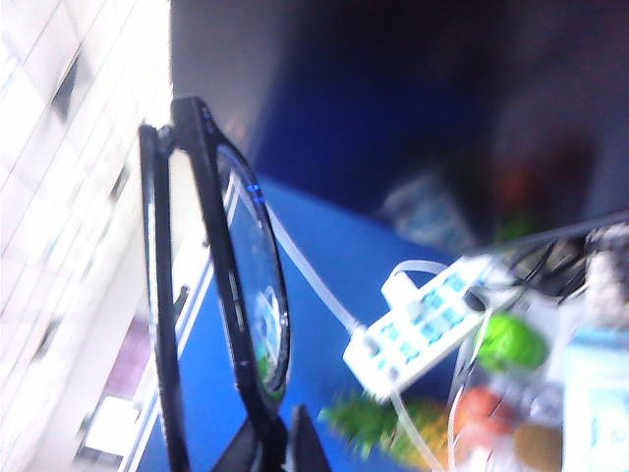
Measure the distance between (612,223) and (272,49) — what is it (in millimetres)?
288

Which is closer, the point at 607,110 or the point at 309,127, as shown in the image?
the point at 607,110

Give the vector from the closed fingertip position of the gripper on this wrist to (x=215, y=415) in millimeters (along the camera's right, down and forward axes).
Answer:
(-140, 221, 544)

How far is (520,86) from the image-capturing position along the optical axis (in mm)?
223

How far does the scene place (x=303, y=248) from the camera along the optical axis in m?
0.714

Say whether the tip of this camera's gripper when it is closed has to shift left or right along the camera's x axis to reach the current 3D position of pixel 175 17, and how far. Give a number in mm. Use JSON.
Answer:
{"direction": "left", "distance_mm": 69}

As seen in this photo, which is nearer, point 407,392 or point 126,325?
point 407,392

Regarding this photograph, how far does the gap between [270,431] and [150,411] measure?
1.996ft

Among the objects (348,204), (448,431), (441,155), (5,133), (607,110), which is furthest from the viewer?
(5,133)

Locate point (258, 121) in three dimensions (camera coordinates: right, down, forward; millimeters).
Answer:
(-45, -83, 330)

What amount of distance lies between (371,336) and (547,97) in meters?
0.512

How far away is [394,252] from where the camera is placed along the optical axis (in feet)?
2.497

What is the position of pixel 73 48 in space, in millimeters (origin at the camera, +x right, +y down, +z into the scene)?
(-1777, -1338, 3229)

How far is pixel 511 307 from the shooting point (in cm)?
66.7

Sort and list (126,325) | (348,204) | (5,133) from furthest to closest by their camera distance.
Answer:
(126,325), (5,133), (348,204)

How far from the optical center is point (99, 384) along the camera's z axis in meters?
5.519

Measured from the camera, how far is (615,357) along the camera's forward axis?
1.478 feet

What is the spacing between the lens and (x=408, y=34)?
20.7 centimetres

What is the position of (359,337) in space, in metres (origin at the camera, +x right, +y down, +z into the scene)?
(0.059, 0.155, 0.673)

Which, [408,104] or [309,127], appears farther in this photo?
[309,127]

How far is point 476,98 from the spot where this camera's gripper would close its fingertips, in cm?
20.3

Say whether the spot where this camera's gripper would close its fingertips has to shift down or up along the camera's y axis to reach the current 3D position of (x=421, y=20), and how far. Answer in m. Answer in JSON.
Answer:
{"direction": "up", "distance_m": 0.131}

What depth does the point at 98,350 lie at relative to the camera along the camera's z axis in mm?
5608

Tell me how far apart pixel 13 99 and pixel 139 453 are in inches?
118.63

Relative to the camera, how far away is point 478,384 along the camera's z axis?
60.9cm

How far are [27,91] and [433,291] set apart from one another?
3.224 m

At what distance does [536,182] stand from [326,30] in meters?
0.185
